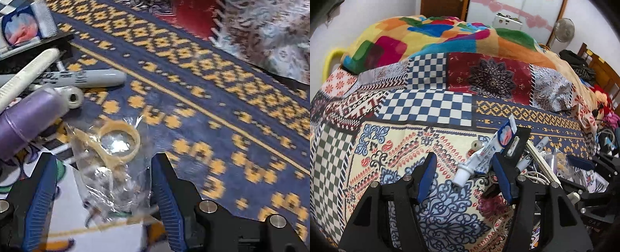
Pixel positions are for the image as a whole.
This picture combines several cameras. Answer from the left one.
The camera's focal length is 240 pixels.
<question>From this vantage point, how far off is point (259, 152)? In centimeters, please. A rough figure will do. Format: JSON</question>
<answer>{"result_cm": 14}</answer>
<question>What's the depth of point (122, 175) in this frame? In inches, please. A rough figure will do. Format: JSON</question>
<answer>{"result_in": 5}</answer>
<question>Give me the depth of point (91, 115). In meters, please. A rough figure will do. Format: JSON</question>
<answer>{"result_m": 0.14}</answer>
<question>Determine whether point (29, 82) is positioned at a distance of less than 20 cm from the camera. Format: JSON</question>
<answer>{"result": true}</answer>
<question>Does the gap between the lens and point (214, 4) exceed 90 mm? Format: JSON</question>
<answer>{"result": true}</answer>
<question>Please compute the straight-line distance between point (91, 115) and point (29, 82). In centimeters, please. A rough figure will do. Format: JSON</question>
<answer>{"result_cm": 4}</answer>
